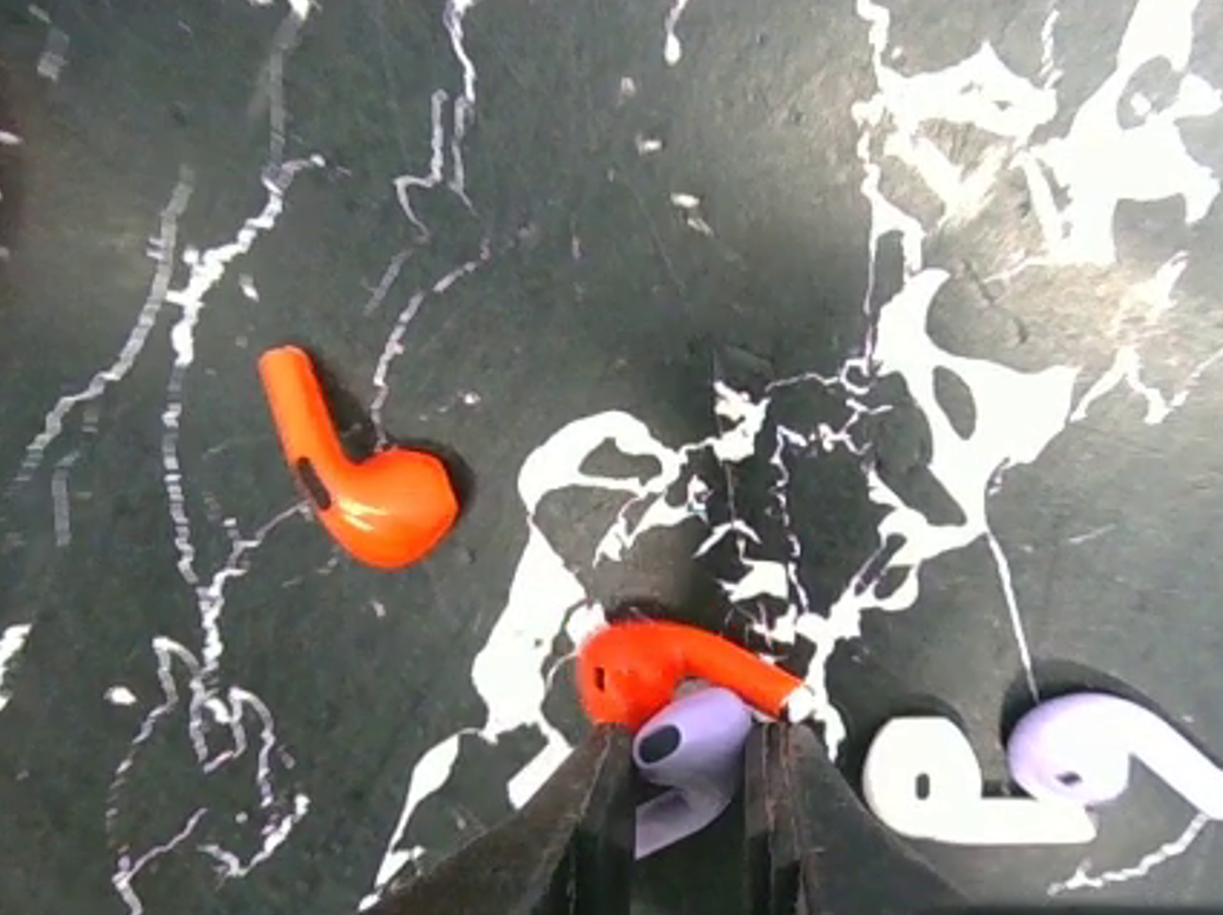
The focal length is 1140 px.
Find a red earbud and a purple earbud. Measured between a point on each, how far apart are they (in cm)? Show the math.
Red earbud: pixel (387, 507), depth ≈ 14.6 cm
Purple earbud: pixel (692, 749), depth ≈ 14.3 cm
Difference across the image ≈ 5.0 cm
Depth difference = 14.6 − 14.3 = 0.3 cm
Straight-line distance = √(difference across the image² + depth difference²) = √(5.0² + 0.3²) = 5.0 cm
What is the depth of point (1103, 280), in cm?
14.2
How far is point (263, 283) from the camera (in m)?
0.151
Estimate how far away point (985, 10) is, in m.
0.135
